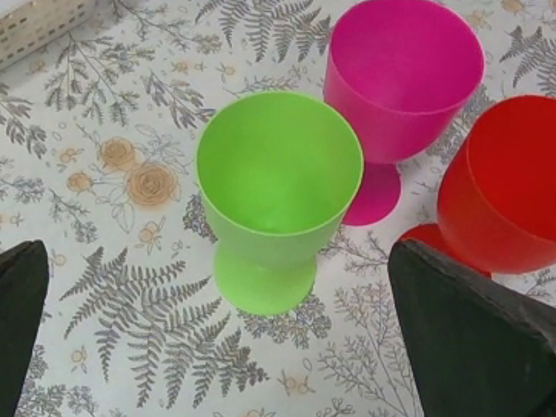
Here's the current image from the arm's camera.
From the viewpoint, the spot at (74,242) is farther than the spot at (403,17) by approximately 88 millimetres.
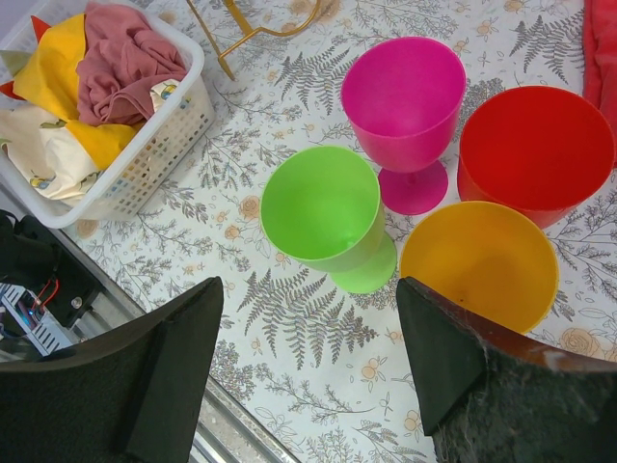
From the viewpoint, the spot at (4,180) is farther than the spot at (237,339) by approximately 199 millimetres.
